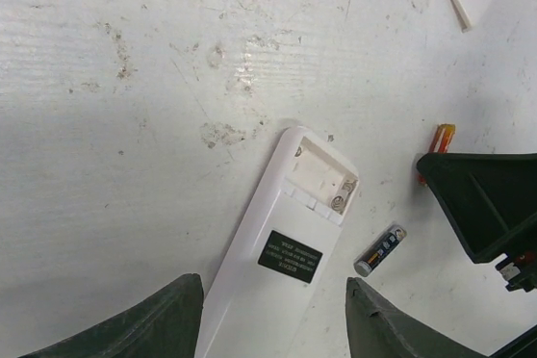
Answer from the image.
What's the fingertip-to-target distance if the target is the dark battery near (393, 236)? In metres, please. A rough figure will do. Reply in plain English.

The distance separating the dark battery near (393, 236) from the fingertips is 0.14 metres.

